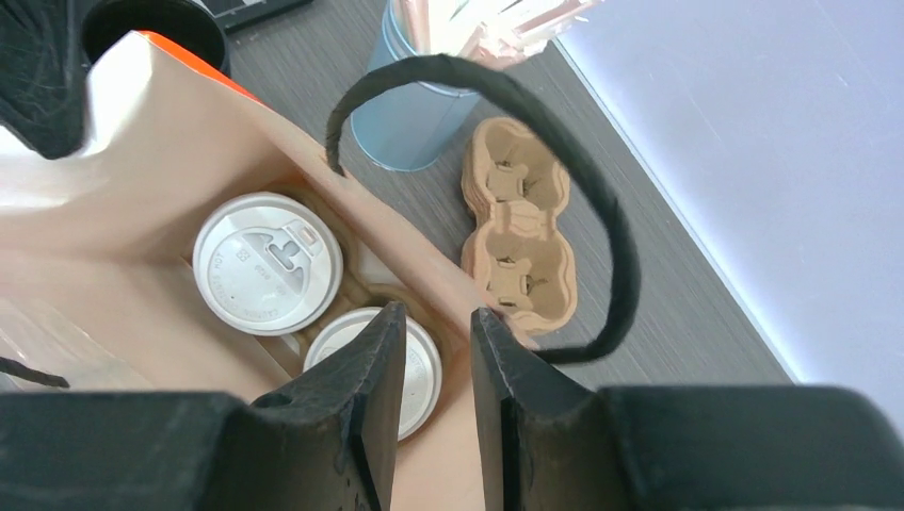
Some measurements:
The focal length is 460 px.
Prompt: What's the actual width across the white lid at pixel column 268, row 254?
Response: 8.8 cm

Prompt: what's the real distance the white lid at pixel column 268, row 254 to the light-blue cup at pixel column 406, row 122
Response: 18.7 cm

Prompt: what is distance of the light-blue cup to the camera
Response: 41.1 cm

